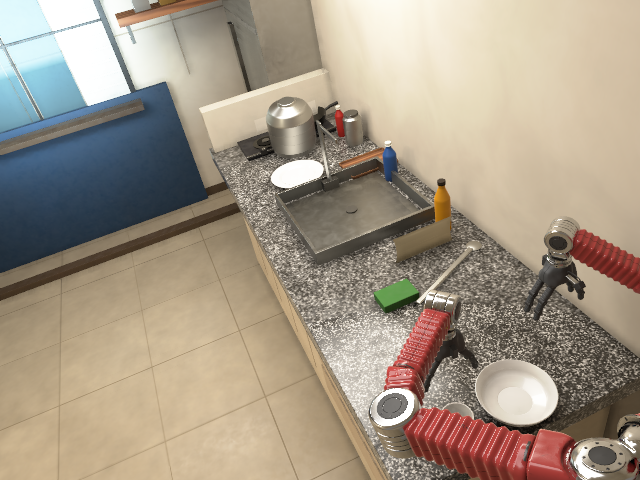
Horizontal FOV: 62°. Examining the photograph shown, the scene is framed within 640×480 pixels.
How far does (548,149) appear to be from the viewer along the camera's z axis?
1603 mm

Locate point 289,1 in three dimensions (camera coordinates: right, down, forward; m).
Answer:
(-0.172, -1.345, 2.989)

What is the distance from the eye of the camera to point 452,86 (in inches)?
77.64

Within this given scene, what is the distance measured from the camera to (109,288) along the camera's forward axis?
384.6 centimetres

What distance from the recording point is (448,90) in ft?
6.59

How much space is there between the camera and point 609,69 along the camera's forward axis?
128.9 centimetres

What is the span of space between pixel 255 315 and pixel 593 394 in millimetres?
2192

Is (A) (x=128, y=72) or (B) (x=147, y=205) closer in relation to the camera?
(A) (x=128, y=72)

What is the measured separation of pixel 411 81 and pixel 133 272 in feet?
8.60

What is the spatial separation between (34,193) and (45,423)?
1.87m

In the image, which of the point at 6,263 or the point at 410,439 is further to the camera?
the point at 6,263

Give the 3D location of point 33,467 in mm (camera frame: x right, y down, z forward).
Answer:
(-1484, 1179, 2746)

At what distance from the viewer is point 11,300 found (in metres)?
3.95

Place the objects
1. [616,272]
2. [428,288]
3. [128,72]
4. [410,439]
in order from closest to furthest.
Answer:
[410,439] → [616,272] → [428,288] → [128,72]

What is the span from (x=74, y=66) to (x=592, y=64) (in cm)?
349.4

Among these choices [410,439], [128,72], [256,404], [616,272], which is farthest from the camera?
[128,72]

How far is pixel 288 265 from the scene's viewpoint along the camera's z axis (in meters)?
2.21

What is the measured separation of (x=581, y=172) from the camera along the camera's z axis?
4.948ft

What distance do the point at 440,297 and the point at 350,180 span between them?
4.945 ft

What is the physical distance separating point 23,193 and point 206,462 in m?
2.64

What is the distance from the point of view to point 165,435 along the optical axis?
9.040 ft

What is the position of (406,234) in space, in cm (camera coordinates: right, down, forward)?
(33.2, -2.1, 203.6)

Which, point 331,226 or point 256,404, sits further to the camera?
point 256,404
